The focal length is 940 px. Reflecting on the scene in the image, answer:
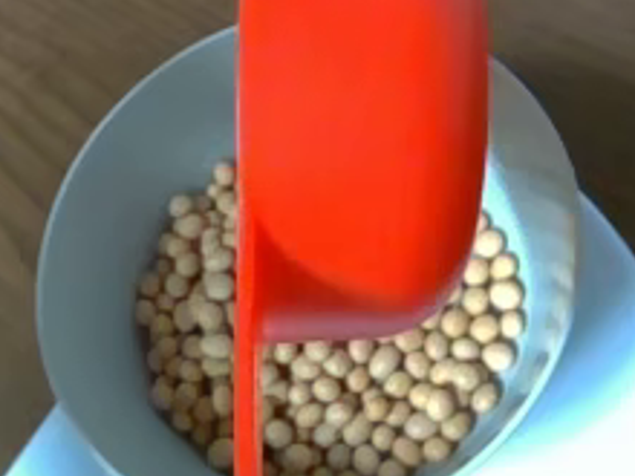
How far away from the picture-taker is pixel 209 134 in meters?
0.240

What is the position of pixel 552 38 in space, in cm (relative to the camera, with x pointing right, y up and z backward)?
(7.2, 6.1, -29.8)

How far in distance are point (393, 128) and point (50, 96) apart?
0.271 metres

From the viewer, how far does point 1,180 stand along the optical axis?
33.5 centimetres

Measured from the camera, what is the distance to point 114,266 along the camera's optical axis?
232 millimetres

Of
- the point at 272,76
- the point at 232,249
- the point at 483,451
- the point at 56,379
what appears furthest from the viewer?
the point at 232,249

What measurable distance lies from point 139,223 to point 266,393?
0.183 feet

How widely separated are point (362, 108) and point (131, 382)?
143 mm

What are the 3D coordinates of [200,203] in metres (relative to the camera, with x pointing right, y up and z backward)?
(-0.031, 0.009, -0.247)

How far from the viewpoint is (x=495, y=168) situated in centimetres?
21.3

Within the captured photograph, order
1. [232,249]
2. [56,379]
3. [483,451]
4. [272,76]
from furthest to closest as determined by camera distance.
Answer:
1. [232,249]
2. [56,379]
3. [483,451]
4. [272,76]

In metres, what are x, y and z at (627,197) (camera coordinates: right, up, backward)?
(0.087, 0.011, -0.272)

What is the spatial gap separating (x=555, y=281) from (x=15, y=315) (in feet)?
0.643

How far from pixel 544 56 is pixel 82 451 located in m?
0.182

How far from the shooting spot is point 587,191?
0.275 m

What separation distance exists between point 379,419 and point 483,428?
2.4 centimetres

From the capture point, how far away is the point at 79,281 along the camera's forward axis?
0.221m

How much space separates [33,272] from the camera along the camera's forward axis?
1.039 ft

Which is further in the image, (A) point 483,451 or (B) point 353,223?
(A) point 483,451

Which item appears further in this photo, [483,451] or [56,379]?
[56,379]

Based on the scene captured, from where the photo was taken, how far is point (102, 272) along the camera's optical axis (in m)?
0.229

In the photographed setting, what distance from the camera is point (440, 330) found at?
22.3 cm
